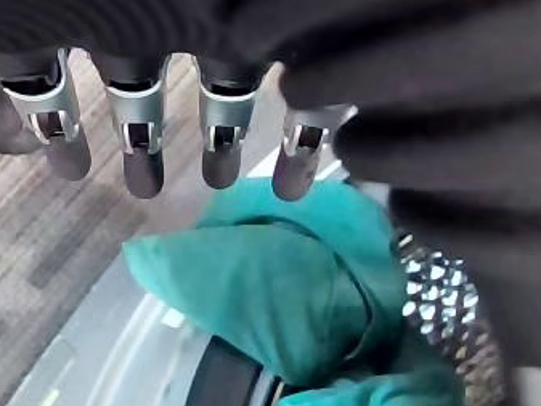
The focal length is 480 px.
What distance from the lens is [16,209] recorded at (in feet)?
1.678

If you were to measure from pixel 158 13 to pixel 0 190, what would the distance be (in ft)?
1.671

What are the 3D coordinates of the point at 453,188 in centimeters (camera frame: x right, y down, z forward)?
(2.3, -0.2, 6.4)

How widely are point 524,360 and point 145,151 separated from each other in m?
0.126

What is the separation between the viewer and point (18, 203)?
0.513m

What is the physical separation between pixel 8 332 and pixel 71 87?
469 millimetres

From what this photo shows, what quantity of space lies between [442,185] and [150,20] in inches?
1.96

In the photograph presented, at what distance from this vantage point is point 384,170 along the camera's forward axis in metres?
0.068

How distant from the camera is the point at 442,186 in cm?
6.5

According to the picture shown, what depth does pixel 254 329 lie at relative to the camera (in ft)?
0.769

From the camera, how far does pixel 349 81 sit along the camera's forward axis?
0.210 feet

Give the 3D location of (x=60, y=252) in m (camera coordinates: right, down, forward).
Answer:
(-0.237, 0.056, 0.531)

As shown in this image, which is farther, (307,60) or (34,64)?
(34,64)

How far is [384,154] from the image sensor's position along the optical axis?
6.7cm

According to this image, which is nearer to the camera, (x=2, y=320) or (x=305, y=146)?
(x=305, y=146)

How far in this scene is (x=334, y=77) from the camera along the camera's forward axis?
0.065 metres

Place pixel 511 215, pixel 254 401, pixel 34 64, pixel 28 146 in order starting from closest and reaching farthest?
pixel 511 215 < pixel 34 64 < pixel 254 401 < pixel 28 146
